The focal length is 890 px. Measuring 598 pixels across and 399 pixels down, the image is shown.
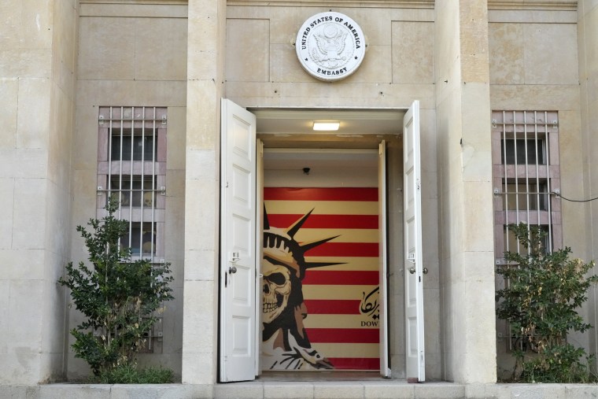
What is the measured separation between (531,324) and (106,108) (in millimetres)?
5252

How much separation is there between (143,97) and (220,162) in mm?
1411

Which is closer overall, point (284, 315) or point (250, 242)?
point (250, 242)

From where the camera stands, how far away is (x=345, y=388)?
28.5ft

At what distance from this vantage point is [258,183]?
36.5 feet

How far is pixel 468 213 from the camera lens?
9.04 meters

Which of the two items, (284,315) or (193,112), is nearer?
(193,112)

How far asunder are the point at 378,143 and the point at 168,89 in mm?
2917

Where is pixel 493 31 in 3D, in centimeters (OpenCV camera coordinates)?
(228, -197, 1045)

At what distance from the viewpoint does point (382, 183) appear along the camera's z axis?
11.2 m

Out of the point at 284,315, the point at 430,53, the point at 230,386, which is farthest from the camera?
the point at 284,315

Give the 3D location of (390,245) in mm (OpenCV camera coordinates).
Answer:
(1140, 577, 11102)

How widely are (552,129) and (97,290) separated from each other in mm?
5432

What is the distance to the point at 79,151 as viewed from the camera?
10102 mm

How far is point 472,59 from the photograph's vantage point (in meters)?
9.28

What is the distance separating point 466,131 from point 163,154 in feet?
11.2

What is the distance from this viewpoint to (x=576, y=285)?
29.9ft

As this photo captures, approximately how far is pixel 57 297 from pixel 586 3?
22.1ft

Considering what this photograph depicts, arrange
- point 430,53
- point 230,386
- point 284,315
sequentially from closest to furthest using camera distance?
1. point 230,386
2. point 430,53
3. point 284,315

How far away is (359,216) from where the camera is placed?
1380cm

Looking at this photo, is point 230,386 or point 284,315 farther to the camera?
point 284,315

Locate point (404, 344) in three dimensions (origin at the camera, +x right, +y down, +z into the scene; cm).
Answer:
(127, 175, 1077)

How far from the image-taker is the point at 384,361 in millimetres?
10898
